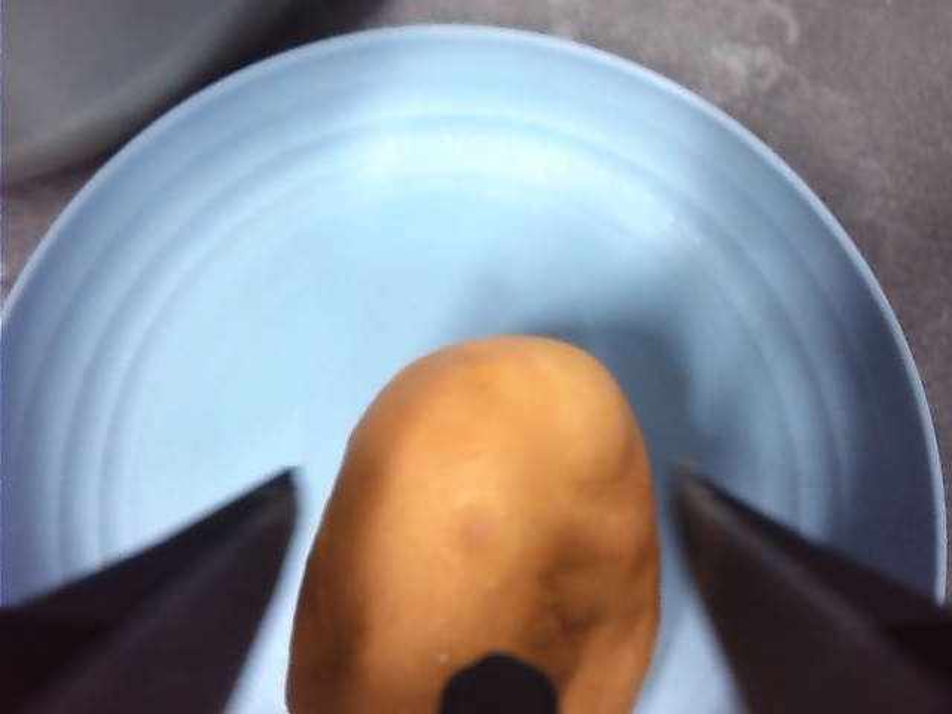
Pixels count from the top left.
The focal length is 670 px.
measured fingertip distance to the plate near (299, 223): 83 mm
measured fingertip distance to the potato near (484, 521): 38 mm
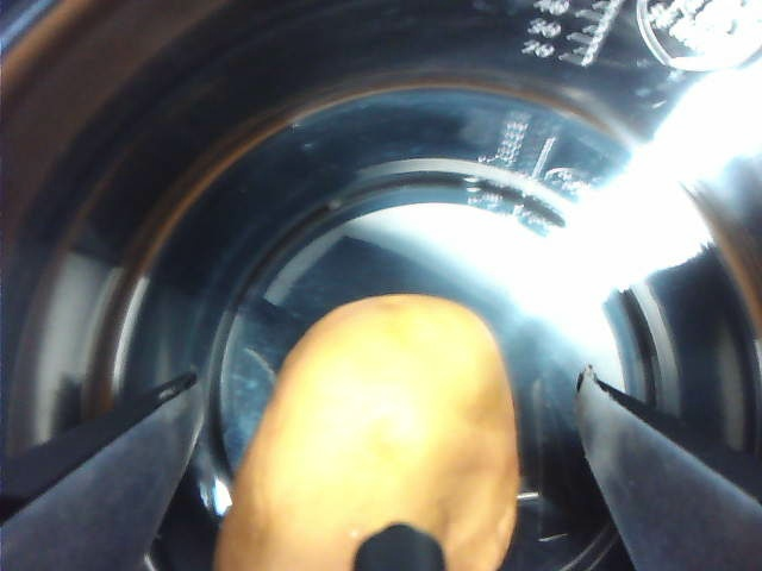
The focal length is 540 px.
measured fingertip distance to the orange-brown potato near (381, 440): 42 mm
